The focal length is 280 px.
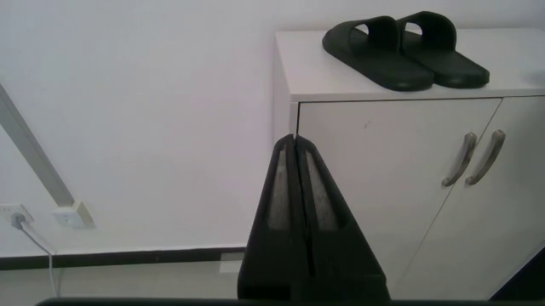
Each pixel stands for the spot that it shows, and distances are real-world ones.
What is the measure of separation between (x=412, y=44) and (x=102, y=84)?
1.664 feet

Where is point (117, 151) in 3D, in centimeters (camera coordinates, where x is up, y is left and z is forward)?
(0.6, 32.3, 58.5)

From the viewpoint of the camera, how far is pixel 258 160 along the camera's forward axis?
2.030 feet

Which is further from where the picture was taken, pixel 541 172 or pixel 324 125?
pixel 541 172

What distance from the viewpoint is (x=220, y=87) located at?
1.707 ft

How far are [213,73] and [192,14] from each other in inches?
3.92

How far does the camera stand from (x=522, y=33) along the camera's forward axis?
472 mm

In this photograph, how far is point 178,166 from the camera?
0.617 m

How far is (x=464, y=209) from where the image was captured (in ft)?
1.310

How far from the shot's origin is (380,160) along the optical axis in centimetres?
32.4

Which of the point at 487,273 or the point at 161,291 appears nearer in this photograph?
the point at 487,273

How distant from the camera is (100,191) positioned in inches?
25.44

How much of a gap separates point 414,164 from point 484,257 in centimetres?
31.8

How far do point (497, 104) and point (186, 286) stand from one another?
80.1 centimetres

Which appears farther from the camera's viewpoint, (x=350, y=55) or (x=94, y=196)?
(x=94, y=196)

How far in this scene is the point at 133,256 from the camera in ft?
2.567

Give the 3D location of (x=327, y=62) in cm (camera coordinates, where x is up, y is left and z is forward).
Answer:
(11.1, -6.8, 33.4)

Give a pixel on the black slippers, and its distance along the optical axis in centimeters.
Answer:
[407,49], 33.9 centimeters
